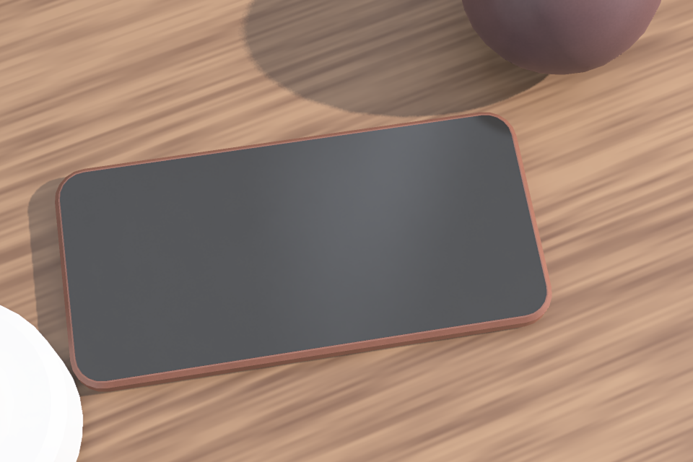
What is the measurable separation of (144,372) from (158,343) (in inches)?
0.41

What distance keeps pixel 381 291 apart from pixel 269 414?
0.054 m

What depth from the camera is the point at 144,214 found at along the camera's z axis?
16.86 inches

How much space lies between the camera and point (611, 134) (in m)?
0.451

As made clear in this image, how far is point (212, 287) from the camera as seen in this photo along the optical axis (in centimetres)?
42.0

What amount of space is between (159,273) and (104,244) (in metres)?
0.022

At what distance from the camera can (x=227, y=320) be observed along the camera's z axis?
0.416 metres

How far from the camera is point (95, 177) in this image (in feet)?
1.419

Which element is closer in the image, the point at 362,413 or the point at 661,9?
the point at 362,413

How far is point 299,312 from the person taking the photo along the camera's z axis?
1.372 ft

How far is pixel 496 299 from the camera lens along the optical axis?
421 mm

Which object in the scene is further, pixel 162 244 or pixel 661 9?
pixel 661 9

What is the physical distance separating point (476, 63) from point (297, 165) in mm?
78

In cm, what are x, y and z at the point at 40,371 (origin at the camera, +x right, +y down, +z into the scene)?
(-9.2, 4.2, 38.2)

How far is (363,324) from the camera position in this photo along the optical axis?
1.369 ft

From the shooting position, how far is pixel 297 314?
41.8 centimetres

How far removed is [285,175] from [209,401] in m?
0.080

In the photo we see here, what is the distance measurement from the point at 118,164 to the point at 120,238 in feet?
0.089

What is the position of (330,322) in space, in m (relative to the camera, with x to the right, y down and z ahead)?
(-0.005, 0.030, 0.417)

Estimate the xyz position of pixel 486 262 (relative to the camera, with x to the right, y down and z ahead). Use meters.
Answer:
(0.047, 0.010, 0.425)
